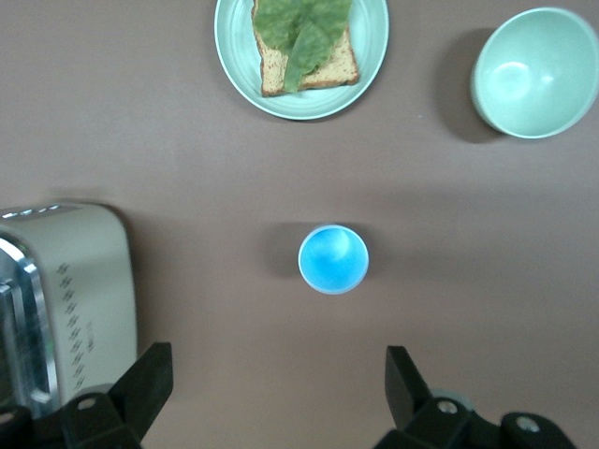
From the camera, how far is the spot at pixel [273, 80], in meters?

Around 0.421 meters.

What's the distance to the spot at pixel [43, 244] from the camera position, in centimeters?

32.3 centimeters, roughly.

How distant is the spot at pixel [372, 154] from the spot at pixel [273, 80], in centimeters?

I get 15.0 centimeters.

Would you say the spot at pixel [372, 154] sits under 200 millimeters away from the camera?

Nope

